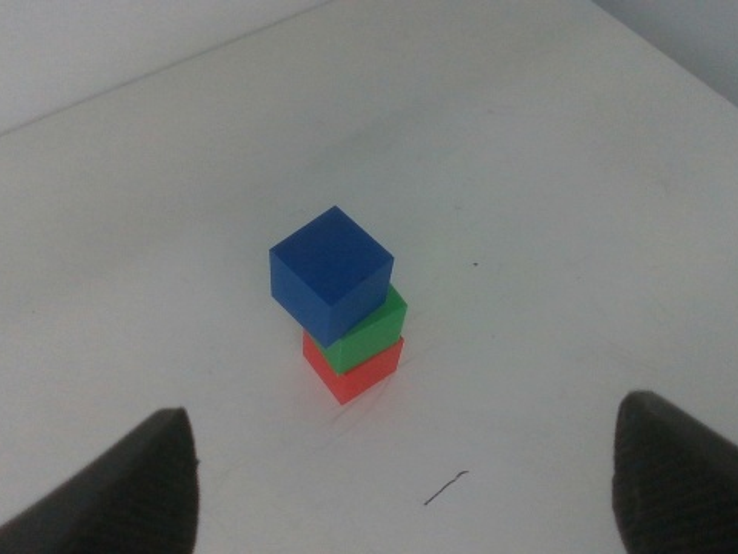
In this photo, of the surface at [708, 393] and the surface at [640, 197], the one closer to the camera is the surface at [708, 393].
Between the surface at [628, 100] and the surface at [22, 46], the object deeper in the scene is the surface at [628, 100].
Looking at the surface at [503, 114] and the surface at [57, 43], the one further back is the surface at [503, 114].
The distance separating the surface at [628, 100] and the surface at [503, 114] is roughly 141 mm.
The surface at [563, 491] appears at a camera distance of 482 mm.
